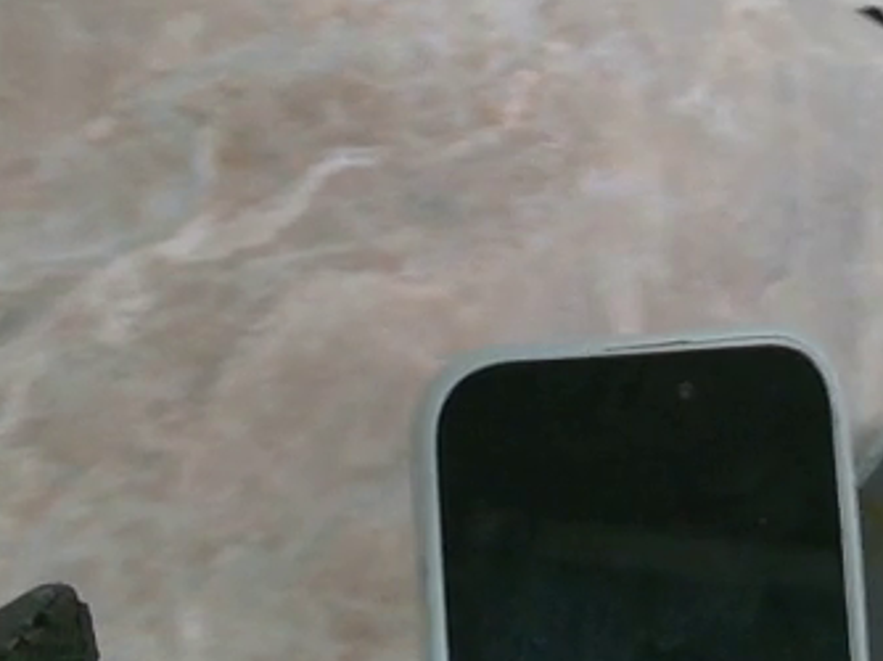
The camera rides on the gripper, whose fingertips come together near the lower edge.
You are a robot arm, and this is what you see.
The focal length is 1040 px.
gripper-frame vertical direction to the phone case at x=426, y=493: down
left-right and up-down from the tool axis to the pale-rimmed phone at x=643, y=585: right: 0.014 m; down: 0.045 m
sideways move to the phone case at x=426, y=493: left: 0.019 m
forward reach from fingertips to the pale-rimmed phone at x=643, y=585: 0.054 m
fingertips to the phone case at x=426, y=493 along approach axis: 0.054 m
